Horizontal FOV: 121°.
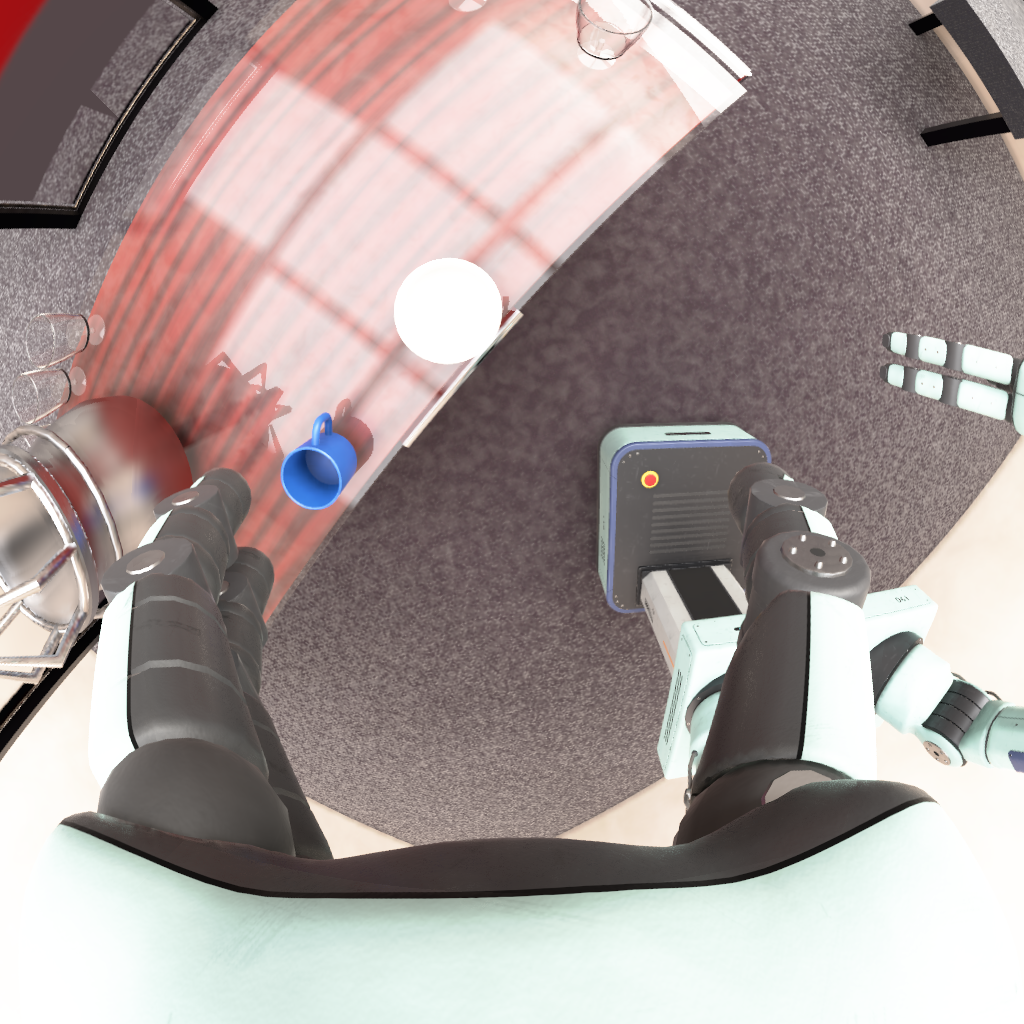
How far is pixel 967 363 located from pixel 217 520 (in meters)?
0.487

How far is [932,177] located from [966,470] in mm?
1293

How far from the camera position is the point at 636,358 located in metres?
1.380

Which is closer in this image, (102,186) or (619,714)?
(102,186)

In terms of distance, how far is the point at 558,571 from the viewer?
1.684 meters

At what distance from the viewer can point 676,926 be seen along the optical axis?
0.021 meters

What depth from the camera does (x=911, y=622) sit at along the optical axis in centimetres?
62.7

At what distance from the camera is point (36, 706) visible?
1.051 meters

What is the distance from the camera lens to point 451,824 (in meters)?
2.419

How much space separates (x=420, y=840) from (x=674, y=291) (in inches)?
124.69

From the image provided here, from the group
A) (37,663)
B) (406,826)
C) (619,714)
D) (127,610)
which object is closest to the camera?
(127,610)

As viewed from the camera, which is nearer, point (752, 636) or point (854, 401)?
point (752, 636)

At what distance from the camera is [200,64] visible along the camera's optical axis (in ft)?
2.888

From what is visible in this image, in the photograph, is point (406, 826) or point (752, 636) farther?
point (406, 826)

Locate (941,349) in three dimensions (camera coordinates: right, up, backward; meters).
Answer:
(0.358, 0.136, -0.275)

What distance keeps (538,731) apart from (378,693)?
2.413ft

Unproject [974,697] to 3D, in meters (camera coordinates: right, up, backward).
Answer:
(0.737, -0.296, -0.479)

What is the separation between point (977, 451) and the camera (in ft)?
4.884

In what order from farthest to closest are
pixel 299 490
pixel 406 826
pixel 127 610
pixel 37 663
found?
pixel 406 826 → pixel 299 490 → pixel 37 663 → pixel 127 610

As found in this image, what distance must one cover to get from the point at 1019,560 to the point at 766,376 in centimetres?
149.2

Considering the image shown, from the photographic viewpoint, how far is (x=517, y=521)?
160.1cm

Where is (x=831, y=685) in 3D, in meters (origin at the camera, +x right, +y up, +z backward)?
(0.047, -0.026, -0.058)

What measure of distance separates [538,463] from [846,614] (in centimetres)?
145.5
